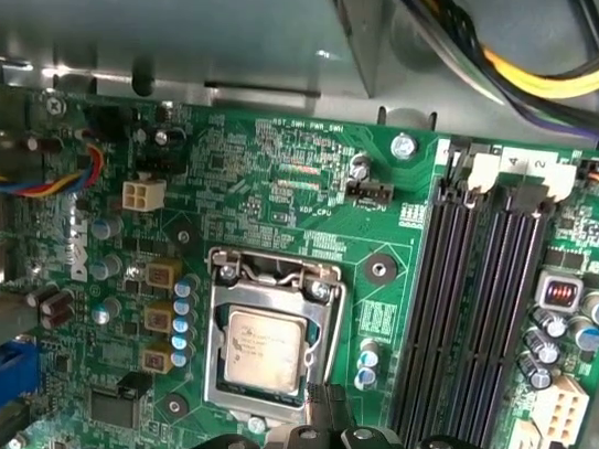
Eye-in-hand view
How far into the scene is the spot at 434,235, counting from the camera? Tell me briefly. Answer: The depth of the spot at 434,235 is 14.5 centimeters.
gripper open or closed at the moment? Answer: The gripper looks closed, with its dark tips together at the bottom edge.
i need the depth for the spot at 39,194
Use a full sentence. Answer: Relative to the camera, the spot at 39,194 sits at a depth of 16.8 centimeters.
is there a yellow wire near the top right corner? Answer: Yes, a yellow wire runs through the top right corner.
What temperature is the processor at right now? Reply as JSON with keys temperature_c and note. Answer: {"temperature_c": null, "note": "can't tell the temperature from a photo"}
Would the cpu seen at 263,345 be more than 30 centimeters from the camera in this shot? Answer: no
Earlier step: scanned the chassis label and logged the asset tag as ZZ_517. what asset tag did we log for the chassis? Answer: Asset tag ZZ_517
